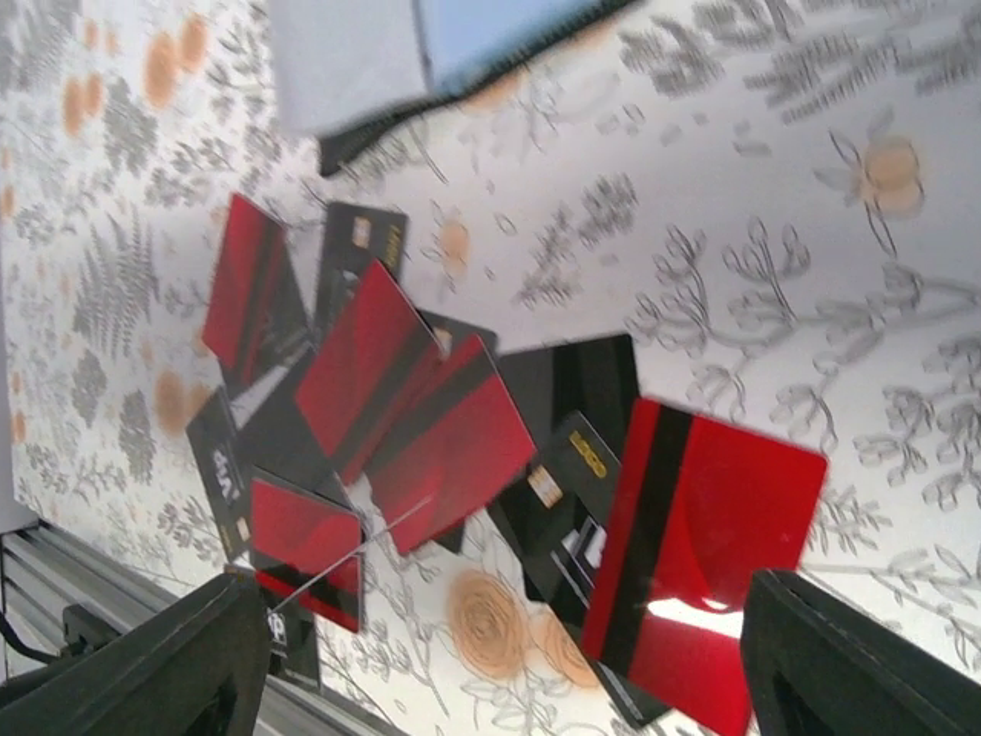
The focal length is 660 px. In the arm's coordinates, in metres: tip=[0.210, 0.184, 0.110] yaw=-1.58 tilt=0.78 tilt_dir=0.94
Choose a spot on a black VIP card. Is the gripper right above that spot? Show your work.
Black VIP card: pixel (362, 229)
Spot straight below the gripper: (760, 494)
Error right in the picture ≈ -0.160 m
Error up in the picture ≈ 0.091 m
Picture right, in the arm's axes = (cos(yaw), sin(yaw)) = (cos(-1.58), sin(-1.58)) = (-0.009, -1.000)
Picture up, in the arm's axes = (-sin(yaw), cos(yaw)) = (1.000, -0.009)
Move = error right × picture right + error up × picture up = -0.160 × (-0.009, -1.000) + 0.091 × (1.000, -0.009) = (0.092, 0.159) m
Goal = tip + move = (0.210, 0.184) + (0.092, 0.159) = (0.302, 0.343) m
Length of the move = √(0.092² + 0.159²) = 0.184 m
Lined up (within 0.02 m)? 0.184 ≥ 0.02, so no
